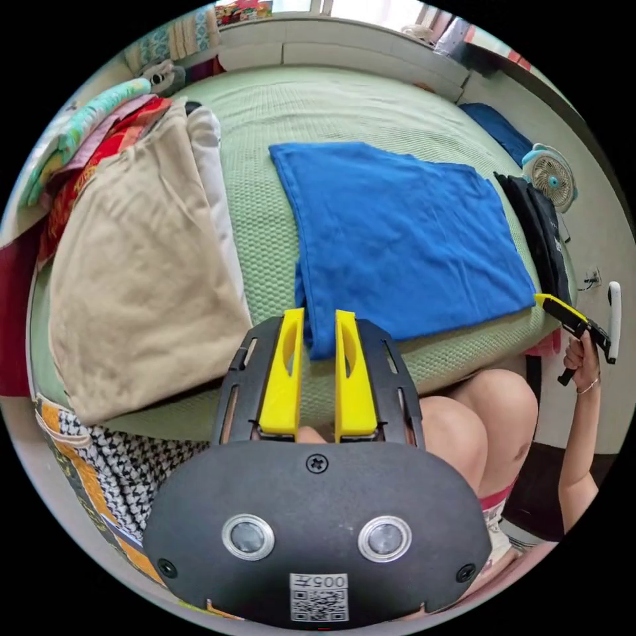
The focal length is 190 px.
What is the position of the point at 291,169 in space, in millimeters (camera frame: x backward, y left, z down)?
(-232, 46, -237)

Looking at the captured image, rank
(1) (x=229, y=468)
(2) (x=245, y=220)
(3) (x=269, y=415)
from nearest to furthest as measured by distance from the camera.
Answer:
(1) (x=229, y=468), (3) (x=269, y=415), (2) (x=245, y=220)

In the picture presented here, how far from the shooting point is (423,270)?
24.2 cm

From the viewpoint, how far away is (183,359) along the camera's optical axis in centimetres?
15.6

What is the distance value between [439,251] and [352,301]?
17.9 cm

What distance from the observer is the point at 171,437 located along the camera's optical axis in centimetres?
22.4

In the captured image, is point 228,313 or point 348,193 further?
point 348,193

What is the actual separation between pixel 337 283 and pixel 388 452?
0.202 metres

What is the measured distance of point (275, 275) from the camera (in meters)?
0.227

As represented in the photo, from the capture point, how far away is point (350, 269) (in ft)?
0.763

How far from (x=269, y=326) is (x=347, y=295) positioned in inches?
5.70

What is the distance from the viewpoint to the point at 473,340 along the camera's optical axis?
24.8cm

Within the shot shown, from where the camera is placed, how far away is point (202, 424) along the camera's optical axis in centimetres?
21.0

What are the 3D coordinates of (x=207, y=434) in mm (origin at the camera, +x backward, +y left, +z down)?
(-222, 173, 173)

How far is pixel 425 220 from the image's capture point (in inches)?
10.15

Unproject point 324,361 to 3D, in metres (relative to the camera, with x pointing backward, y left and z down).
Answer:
(-0.227, -0.006, 0.049)

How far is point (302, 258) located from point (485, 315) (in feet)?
1.037

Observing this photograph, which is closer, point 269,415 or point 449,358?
point 269,415

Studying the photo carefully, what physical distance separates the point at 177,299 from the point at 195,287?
0.076 feet

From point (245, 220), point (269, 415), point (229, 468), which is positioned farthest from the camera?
point (245, 220)

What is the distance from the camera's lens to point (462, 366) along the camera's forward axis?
0.249 meters

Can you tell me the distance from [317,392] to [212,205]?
258mm

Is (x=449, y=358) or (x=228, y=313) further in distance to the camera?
(x=449, y=358)
